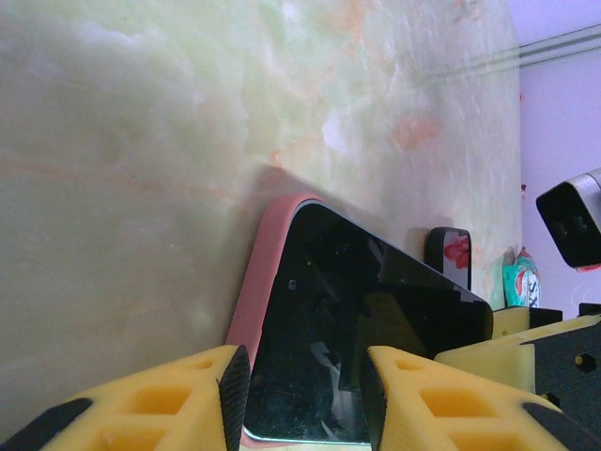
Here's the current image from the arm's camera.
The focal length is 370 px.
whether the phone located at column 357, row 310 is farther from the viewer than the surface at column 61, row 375 yep
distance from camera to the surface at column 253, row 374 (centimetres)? 9.8
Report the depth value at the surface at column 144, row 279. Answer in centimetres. 8.5
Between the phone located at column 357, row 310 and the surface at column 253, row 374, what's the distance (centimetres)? 4.8
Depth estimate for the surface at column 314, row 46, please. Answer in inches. 5.6
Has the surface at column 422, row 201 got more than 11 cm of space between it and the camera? yep
